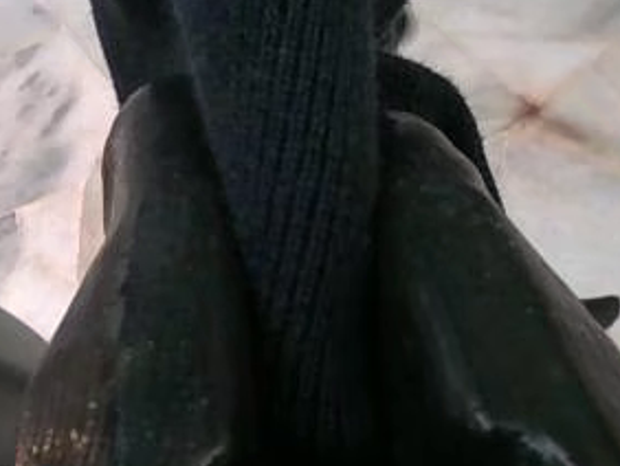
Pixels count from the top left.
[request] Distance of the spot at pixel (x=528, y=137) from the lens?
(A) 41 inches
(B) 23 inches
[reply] (A)
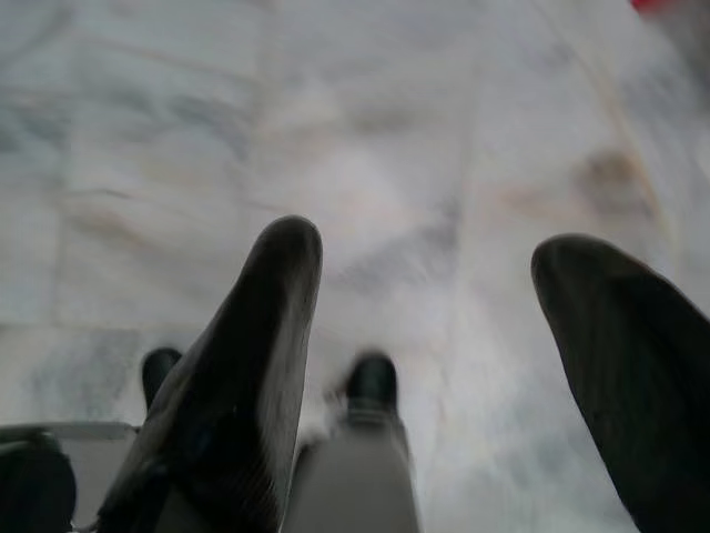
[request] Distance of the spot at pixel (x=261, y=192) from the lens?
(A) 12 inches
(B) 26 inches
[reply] (B)
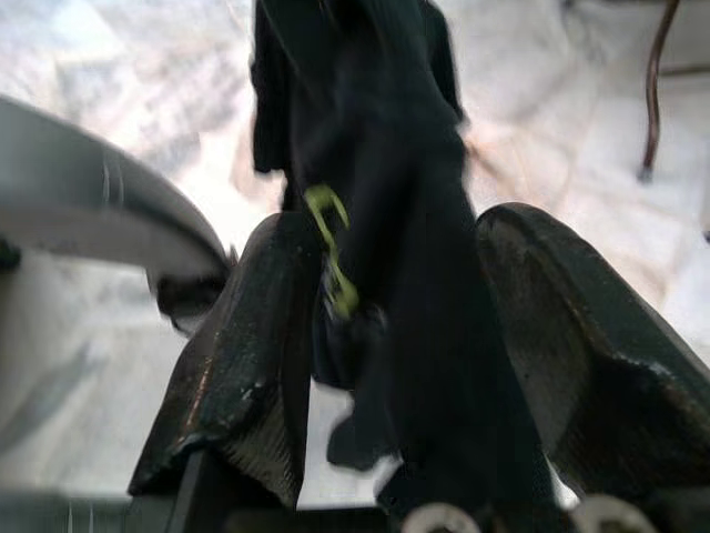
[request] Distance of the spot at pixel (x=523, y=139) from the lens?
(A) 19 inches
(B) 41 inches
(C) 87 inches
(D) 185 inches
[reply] (B)
